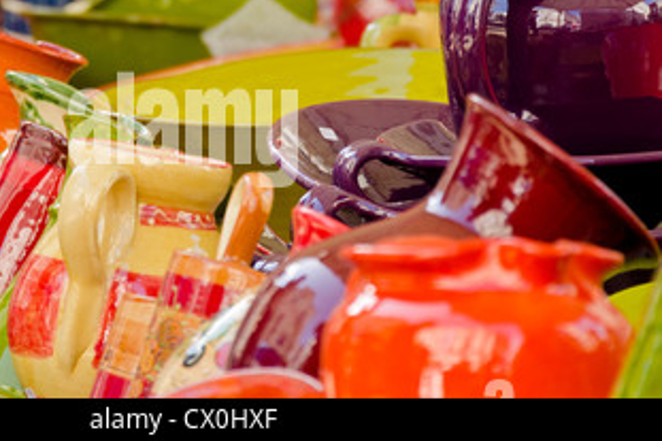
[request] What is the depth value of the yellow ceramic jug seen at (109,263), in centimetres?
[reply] about 121.1 cm
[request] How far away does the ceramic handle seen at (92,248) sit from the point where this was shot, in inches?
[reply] about 47.0 in
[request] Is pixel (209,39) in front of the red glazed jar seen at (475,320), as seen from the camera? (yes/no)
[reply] no
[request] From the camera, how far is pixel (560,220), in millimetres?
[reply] about 1022 mm
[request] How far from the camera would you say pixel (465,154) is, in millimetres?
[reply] about 1022 mm
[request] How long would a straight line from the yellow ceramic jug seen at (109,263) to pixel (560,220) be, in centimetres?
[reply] about 28.6 cm
